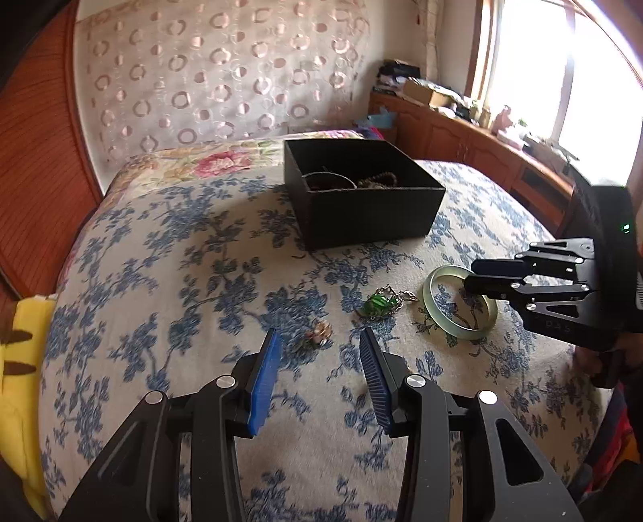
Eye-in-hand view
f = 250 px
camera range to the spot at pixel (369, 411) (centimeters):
12.5
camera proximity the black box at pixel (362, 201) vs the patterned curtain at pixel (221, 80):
black box
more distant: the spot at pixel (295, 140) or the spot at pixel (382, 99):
spot at pixel (382, 99)
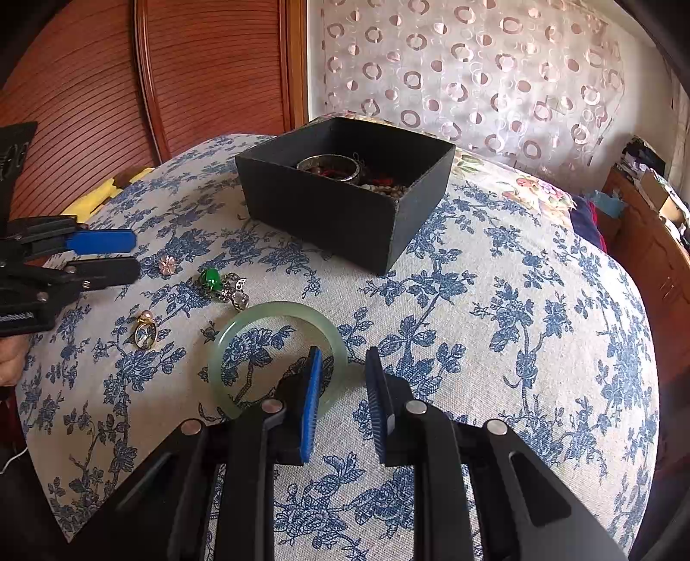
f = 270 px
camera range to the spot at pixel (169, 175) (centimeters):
28.6
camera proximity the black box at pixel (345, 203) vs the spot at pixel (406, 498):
spot at pixel (406, 498)
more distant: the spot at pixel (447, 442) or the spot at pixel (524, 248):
spot at pixel (524, 248)
